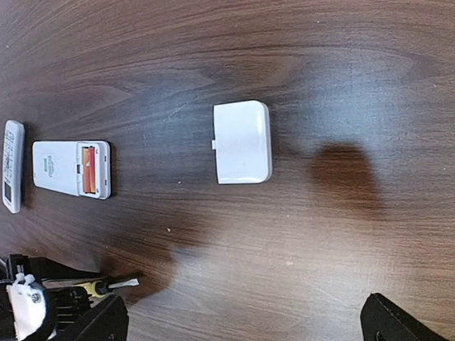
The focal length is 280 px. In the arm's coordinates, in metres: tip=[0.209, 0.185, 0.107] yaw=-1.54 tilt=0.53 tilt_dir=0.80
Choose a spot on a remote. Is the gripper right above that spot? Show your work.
Remote: pixel (15, 130)
Where the gripper would land: (300, 240)
Gap right in the image ≈ -0.359 m
Gap up in the image ≈ 0.102 m
Image right, in the arm's axes = (cos(yaw), sin(yaw)) = (cos(-1.54), sin(-1.54)) = (0.031, -1.000)
Image up, in the arm's axes = (-sin(yaw), cos(yaw)) = (1.000, 0.031)
Move = gap right × image right + gap up × image up = -0.359 × (0.031, -1.000) + 0.102 × (1.000, 0.031) = (0.091, 0.362) m
Target = tip + move = (0.209, 0.185) + (0.091, 0.362) = (0.300, 0.547) m
Length of the move = √(0.091² + 0.362²) = 0.373 m
Lined up (within 0.02 m)? 0.373 ≥ 0.02, so no
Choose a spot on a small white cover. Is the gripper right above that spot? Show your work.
Small white cover: pixel (242, 139)
Where the gripper would land: (300, 240)
Gap right in the image ≈ -0.036 m
Gap up in the image ≈ 0.069 m
Image right, in the arm's axes = (cos(yaw), sin(yaw)) = (cos(-1.54), sin(-1.54)) = (0.031, -1.000)
Image up, in the arm's axes = (-sin(yaw), cos(yaw)) = (1.000, 0.031)
Move = gap right × image right + gap up × image up = -0.036 × (0.031, -1.000) + 0.069 × (1.000, 0.031) = (0.068, 0.038) m
Target = tip + move = (0.209, 0.185) + (0.068, 0.038) = (0.277, 0.223) m
Length of the move = √(0.068² + 0.038²) = 0.078 m
Lined up (within 0.02 m)? 0.078 ≥ 0.02, so no
